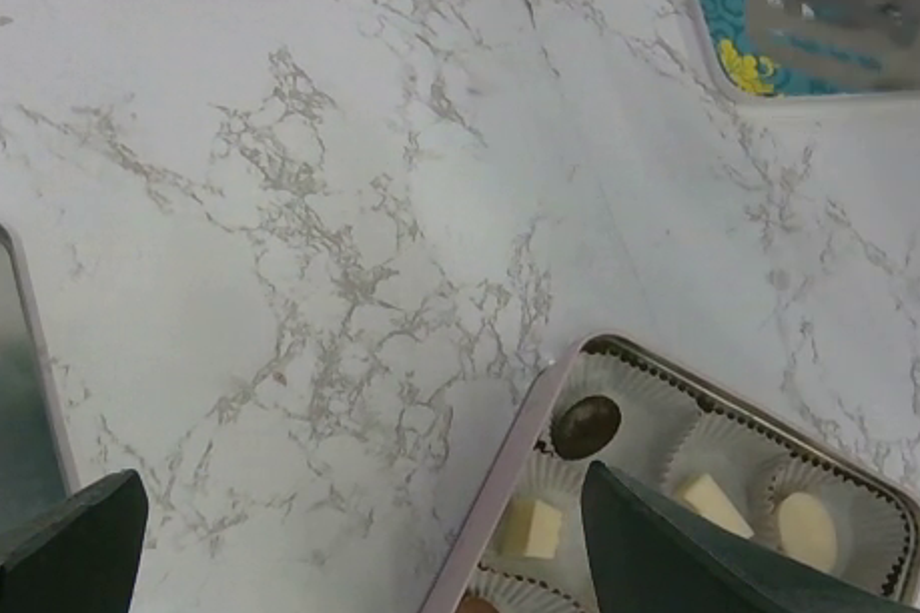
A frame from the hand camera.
Operator: Distance, please: fingertips to the brown chocolate at (586, 427).
Robot: The brown chocolate at (586, 427) sits 0.250 m from the gripper's fingertips.
